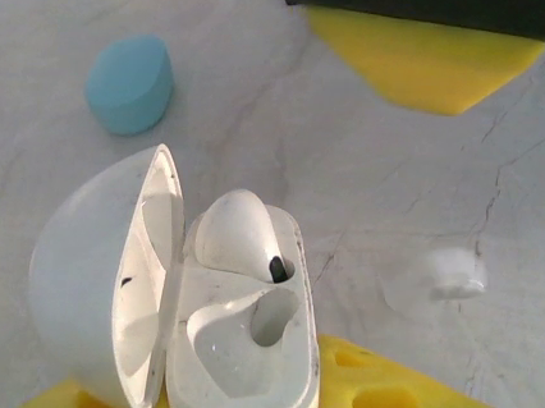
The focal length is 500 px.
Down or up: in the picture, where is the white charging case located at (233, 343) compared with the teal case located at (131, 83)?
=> down
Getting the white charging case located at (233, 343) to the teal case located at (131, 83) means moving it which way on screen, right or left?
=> left
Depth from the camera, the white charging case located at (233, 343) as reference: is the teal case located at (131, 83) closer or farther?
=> farther
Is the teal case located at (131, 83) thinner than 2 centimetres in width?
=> No.
